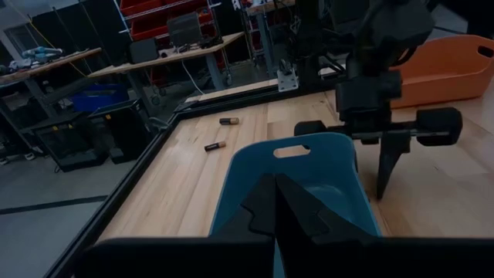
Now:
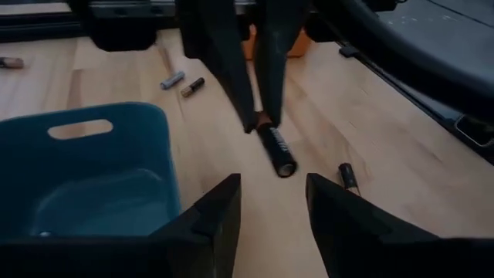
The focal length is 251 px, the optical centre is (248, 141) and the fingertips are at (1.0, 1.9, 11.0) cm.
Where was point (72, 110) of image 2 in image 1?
[288, 138]
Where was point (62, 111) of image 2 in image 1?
[282, 138]
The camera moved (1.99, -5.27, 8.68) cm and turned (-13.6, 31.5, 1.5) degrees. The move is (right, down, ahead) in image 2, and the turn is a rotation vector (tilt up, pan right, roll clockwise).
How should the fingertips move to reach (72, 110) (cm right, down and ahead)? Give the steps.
In image 1: (288, 138)
Lens distortion: small
Without the rotation = (288, 138) rotated by (13.6, -31.5, -1.5) degrees = (142, 74)
Disparity in x = 142 - 72 = 70 px
Pixels from centre = 142 - 248 = -106 px
Depth = (focal length * move right - pixels from centre * move ahead) / disparity = (251 * 1.99 - (-106) * 8.68) / 70 = (499.49 - (-920.08)) / 70 = 1419.57 / 70 = 20.3 cm
Right of the camera ≈ -14.4 cm
Down from the camera ≈ -2.5 cm
From the fingertips = (right, down, depth) - fingertips = (-14.4, -2.5, 20.3) - (1.0, 1.9, 11.0) = (-15.4, -4.4, 9.3) cm
Would closing now pinch that exact spot? no
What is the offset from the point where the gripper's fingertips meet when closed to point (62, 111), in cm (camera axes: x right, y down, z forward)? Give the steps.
In image 1: (282, 138)
Lens distortion: small
Without the rotation = (282, 138) rotated by (13.6, -31.5, -1.5) degrees = (134, 74)
Disparity in x = 134 - 62 = 72 px
Pixels from centre = 134 - 248 = -114 px
Depth = (focal length * move right - pixels from centre * move ahead) / disparity = (251 * 1.99 - (-114) * 8.68) / 72 = (499.49 - (-989.52)) / 72 = 1489.01 / 72 = 20.7 cm
Right of the camera ≈ -15.6 cm
Down from the camera ≈ -2.5 cm
From the fingertips = (right, down, depth) - fingertips = (-15.6, -2.5, 20.7) - (1.0, 1.9, 11.0) = (-16.6, -4.4, 9.7) cm
Would closing now pinch that exact spot? no
